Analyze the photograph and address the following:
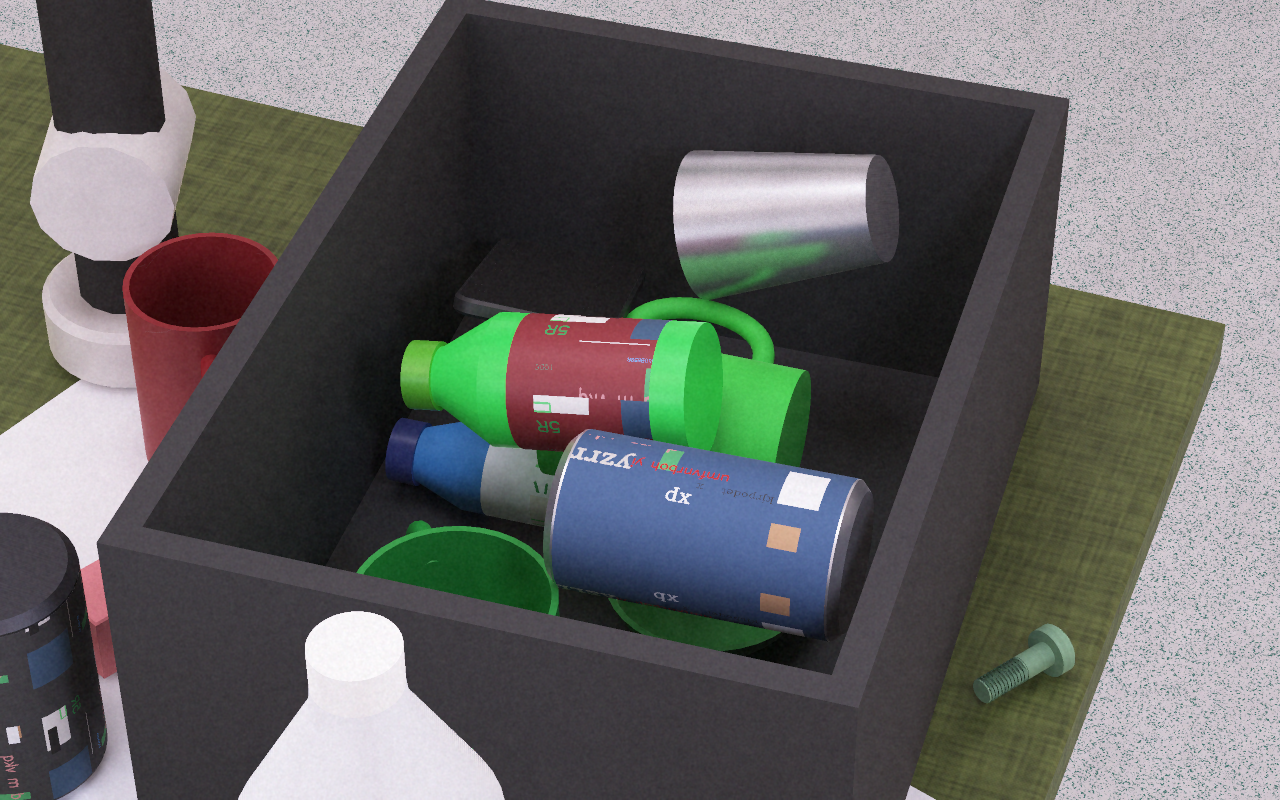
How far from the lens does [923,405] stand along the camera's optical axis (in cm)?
149.1

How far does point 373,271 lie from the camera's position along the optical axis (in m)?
1.392

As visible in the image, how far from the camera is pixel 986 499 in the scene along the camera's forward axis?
4.530 feet

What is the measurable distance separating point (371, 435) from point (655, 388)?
21.5cm

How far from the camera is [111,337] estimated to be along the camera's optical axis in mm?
1484

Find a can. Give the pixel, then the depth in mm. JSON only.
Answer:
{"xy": [709, 534], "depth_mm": 1203}

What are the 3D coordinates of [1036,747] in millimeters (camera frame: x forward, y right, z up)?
(1324, 171, -150)

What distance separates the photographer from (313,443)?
1357 millimetres

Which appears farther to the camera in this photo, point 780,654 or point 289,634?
point 780,654

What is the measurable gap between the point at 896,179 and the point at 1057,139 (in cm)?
9.0

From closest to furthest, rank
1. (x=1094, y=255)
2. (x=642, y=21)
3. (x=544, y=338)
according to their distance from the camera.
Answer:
(x=544, y=338), (x=1094, y=255), (x=642, y=21)

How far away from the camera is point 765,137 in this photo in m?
1.446

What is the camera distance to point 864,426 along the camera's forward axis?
1479 mm

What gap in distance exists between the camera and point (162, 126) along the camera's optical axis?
1.450m

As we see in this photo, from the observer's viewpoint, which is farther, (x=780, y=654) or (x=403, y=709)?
(x=780, y=654)

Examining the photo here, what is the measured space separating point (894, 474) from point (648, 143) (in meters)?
0.197

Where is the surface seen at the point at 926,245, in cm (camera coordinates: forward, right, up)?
(145.8, 13.6, 7.3)

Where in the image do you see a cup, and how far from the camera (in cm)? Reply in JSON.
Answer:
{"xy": [780, 217], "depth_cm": 135.6}

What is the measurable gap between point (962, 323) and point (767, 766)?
23.1 cm
